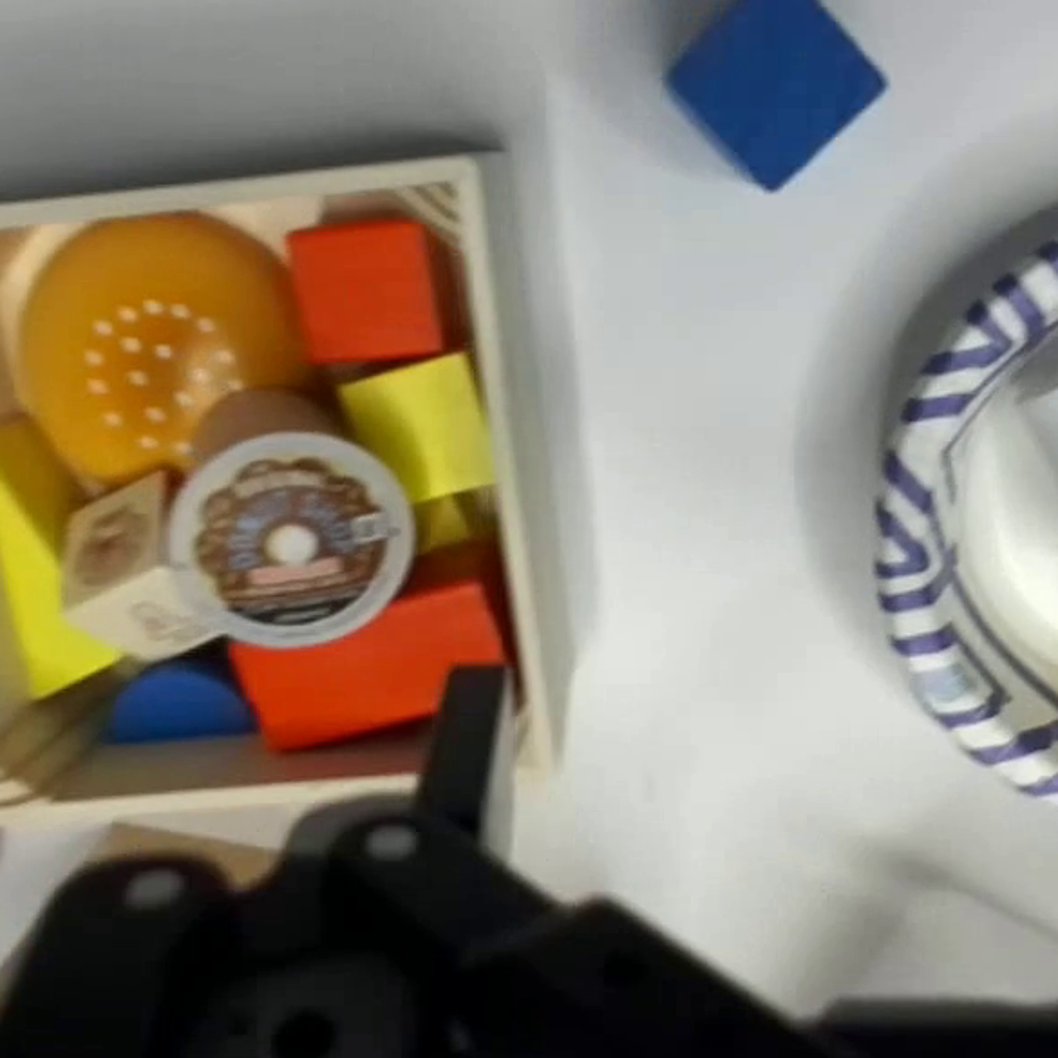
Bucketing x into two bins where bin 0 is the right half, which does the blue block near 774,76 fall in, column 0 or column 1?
Column 0

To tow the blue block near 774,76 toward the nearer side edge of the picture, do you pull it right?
Yes

